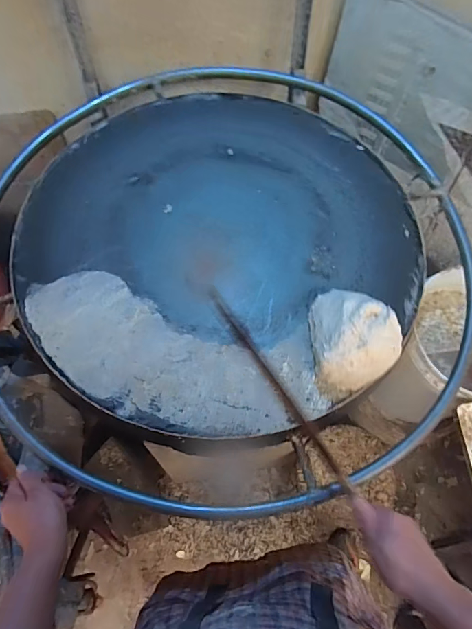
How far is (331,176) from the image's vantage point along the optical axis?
714mm

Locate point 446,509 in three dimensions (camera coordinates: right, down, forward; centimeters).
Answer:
(67.2, 62.3, 122.0)

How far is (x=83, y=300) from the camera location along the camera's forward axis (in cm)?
59.8

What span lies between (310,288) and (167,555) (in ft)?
3.368

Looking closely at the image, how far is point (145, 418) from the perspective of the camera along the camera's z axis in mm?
522

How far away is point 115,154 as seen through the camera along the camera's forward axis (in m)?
0.715

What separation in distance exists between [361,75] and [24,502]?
1.019m

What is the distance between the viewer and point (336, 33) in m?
0.936

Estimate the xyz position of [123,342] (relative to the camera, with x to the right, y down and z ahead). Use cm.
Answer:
(-15.9, 4.2, 56.6)

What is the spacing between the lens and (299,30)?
850 millimetres

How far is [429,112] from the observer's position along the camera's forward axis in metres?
0.883

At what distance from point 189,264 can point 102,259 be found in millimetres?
133

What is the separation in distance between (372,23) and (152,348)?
776mm

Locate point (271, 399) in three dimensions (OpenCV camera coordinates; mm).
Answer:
(48, 115, 531)

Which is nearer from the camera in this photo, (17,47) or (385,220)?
(385,220)

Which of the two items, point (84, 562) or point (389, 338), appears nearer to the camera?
point (389, 338)

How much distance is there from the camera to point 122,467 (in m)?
1.139

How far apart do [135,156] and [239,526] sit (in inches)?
42.43

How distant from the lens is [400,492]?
125.6cm

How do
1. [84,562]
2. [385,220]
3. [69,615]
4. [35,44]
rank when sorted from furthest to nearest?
[84,562] > [35,44] > [69,615] > [385,220]

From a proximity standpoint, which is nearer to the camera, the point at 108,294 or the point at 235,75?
the point at 108,294

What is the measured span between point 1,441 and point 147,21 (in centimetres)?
84.9

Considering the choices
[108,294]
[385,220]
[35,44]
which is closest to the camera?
[108,294]
